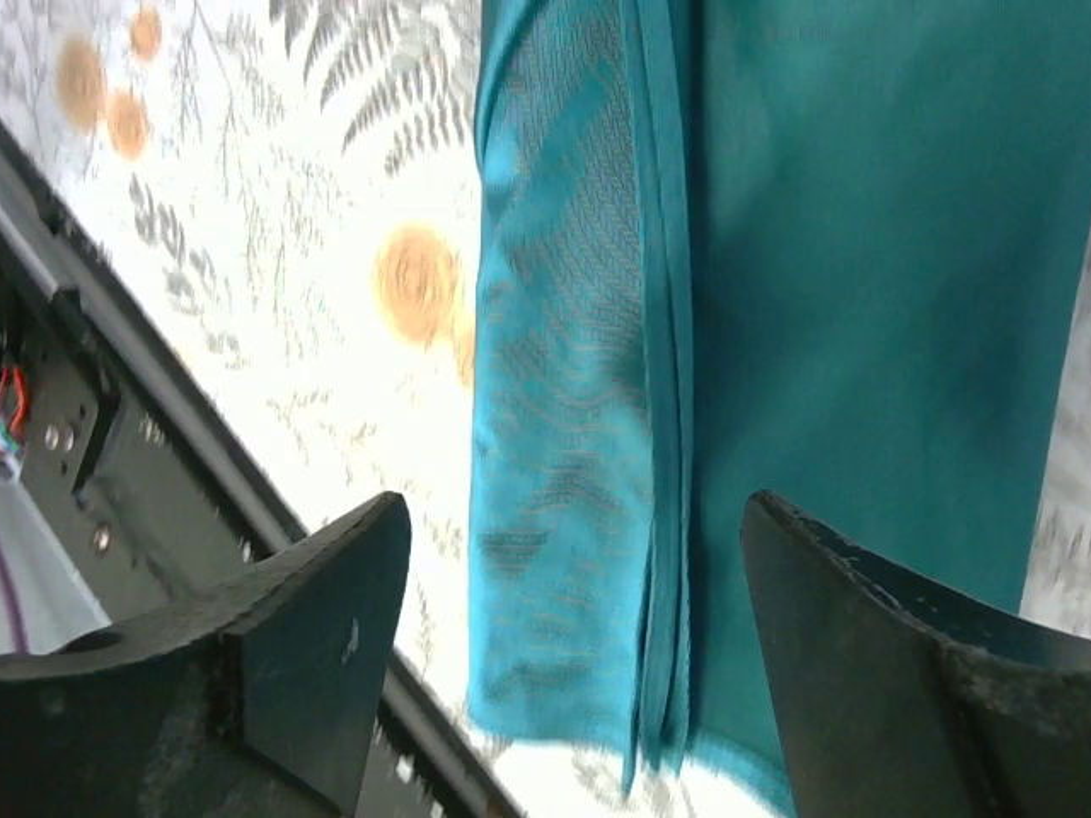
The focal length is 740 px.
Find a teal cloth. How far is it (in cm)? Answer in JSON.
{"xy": [790, 174], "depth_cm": 17.4}
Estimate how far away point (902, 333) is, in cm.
16.9
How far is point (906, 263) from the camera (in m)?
0.165
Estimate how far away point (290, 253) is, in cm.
27.5
